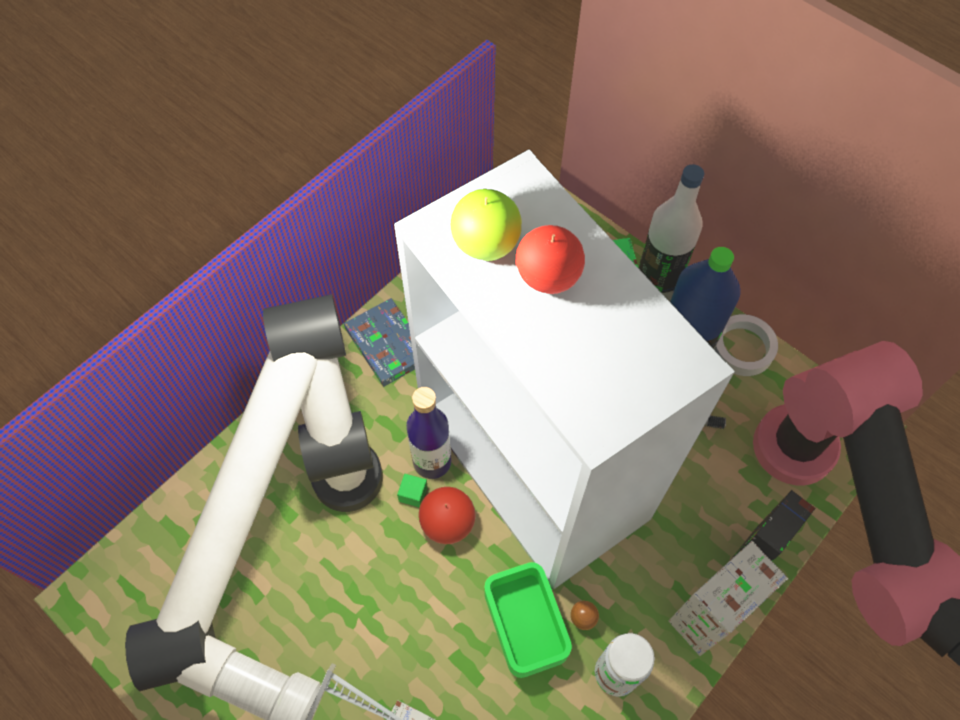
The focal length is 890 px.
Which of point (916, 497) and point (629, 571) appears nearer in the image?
point (916, 497)

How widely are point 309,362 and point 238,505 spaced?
0.196 meters

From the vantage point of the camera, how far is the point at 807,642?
2063 millimetres

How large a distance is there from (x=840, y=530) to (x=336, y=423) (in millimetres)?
1497

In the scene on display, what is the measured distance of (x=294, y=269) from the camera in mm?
1448

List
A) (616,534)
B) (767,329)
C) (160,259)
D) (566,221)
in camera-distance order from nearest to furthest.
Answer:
(566,221)
(616,534)
(767,329)
(160,259)

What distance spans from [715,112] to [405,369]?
0.643 metres

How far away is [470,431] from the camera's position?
1391 millimetres

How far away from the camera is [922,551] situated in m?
1.072

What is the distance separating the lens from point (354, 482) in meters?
1.307

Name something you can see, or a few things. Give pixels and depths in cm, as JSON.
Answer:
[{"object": "tray", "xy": [527, 619], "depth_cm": 126.9}]

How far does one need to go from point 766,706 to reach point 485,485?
1078 mm

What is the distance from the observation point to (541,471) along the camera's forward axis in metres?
1.107

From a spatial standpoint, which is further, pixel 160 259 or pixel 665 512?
pixel 160 259

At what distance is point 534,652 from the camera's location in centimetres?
124.8

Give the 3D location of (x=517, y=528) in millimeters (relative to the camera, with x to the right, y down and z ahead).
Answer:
(55, 249, 1320)

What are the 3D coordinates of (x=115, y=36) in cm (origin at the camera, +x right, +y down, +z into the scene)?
(-120.4, -106.8, 295.1)

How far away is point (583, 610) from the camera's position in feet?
4.065
